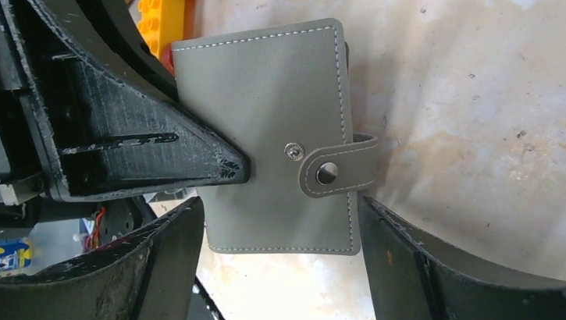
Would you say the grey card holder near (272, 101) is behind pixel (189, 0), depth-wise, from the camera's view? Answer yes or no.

No.

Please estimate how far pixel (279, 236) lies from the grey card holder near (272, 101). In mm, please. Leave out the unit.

62

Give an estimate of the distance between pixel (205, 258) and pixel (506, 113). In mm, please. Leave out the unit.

218

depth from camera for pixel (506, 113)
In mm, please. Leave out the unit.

121

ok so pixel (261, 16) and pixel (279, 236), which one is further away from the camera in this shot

pixel (261, 16)

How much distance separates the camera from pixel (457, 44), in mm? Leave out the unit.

133

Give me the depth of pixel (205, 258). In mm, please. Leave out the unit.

259

